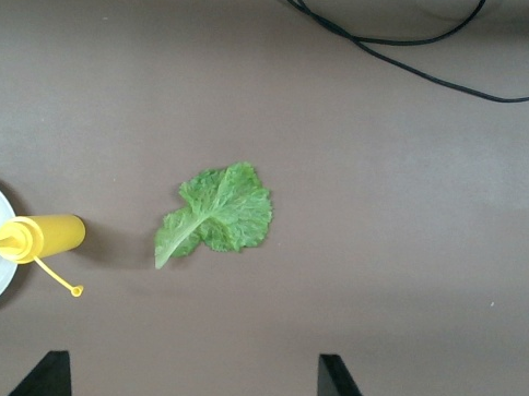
(1) If a scanner moves across this frame right to left, which of the lettuce leaf or the yellow squeeze bottle located at (24, 240) gets scanned earlier? Answer in JSON.
Solution: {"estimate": "the lettuce leaf"}
(2) To make the centring error on the yellow squeeze bottle located at (24, 240) worse, should the camera be rotated left or right? Answer in JSON.
Solution: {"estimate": "right"}
